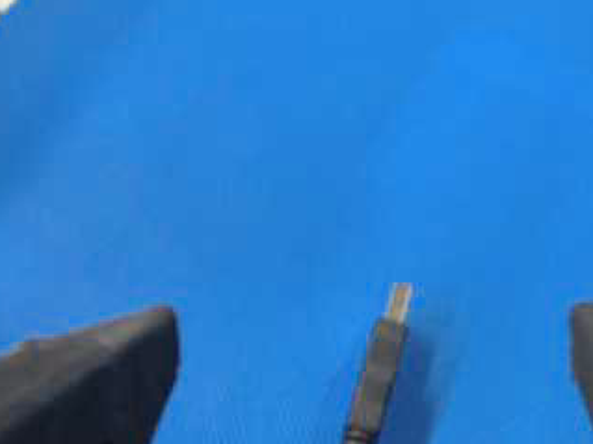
Query: Is the point at <82, 385> in front of the point at <324, 132>, as seen from the camera? Write 1 for yes and 0 for no.
Result: 1
Query: Of the two, the point at <517, 138> and the point at <434, 359>, which one is farther back?
Result: point at <517, 138>
Query: Please report the distance between the lens and the point at <313, 197>. Answer in cm. Just the number.
Result: 29.3
